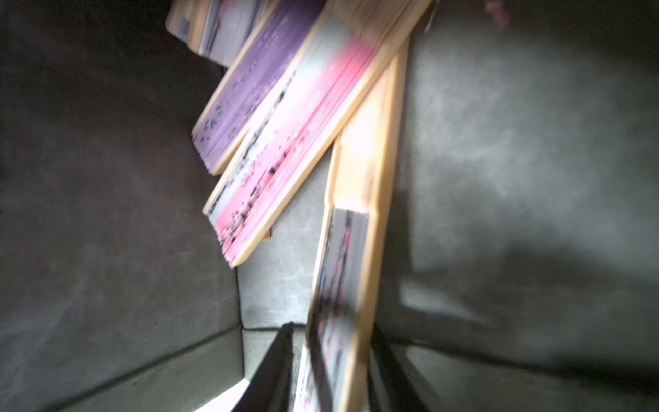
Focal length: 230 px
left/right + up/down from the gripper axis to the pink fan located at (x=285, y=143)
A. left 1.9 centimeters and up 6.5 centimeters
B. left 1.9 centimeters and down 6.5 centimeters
A
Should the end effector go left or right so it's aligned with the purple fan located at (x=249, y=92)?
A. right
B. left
B
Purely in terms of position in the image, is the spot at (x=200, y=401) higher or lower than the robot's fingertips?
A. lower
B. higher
A
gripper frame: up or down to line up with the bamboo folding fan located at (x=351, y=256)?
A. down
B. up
B
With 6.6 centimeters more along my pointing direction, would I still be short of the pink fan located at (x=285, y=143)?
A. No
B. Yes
A
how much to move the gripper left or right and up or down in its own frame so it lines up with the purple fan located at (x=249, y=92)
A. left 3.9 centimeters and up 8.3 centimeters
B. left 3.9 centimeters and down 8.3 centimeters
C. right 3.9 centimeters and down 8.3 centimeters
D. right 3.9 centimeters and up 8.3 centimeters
A
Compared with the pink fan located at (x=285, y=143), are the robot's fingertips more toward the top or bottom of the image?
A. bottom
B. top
A
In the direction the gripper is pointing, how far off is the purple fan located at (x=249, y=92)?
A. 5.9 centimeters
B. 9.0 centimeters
A
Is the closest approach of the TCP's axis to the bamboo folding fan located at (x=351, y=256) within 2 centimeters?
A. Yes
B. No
B
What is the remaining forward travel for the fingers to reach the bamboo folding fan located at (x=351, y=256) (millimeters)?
5 millimeters.
